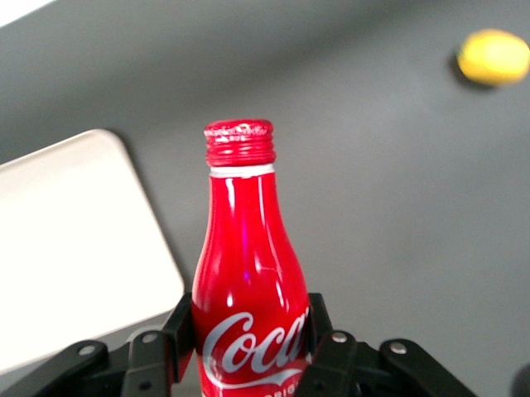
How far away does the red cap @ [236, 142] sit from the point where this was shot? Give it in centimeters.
11.2 centimeters
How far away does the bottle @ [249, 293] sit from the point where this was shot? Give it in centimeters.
11.3 centimeters
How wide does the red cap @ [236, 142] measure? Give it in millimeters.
16 millimeters
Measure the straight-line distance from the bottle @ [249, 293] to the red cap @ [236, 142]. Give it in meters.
0.053 meters
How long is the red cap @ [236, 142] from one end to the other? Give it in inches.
0.9 inches
